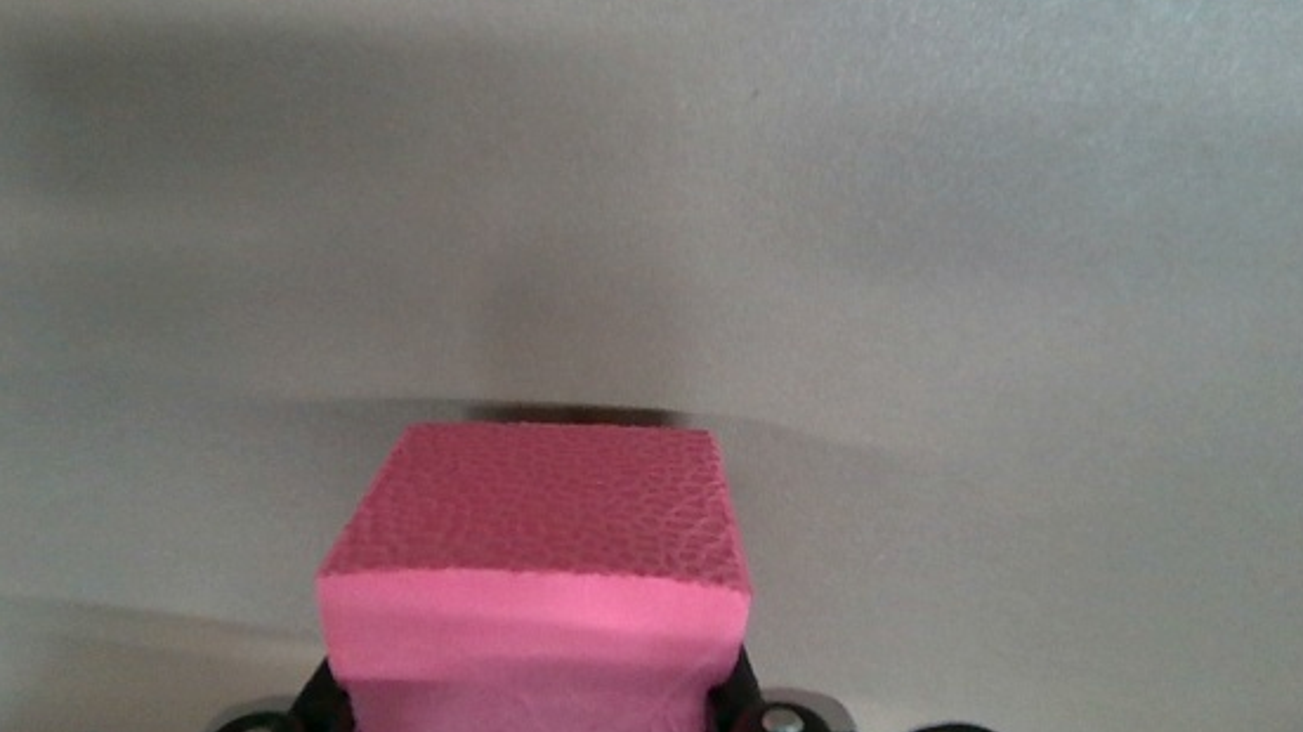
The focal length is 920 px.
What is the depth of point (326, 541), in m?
0.20
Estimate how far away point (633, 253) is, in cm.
18.1
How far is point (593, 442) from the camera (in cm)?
17.0
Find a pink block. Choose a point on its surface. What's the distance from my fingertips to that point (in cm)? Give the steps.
Where the fingertips would meet: at (542, 640), depth ≈ 16.4 cm
Pink block: at (537, 586), depth ≈ 12.4 cm
Ahead = object depth - fingertip depth = 12.4 - 16.4 = -4.0 cm
Right of the fingertips ≈ 0.2 cm
Down from the fingertips ≈ -2.2 cm
Straight-line distance = √(ahead² + right² + down²) = √((-4.0)² + 0.2² + (-2.2)²) = 4.6 cm
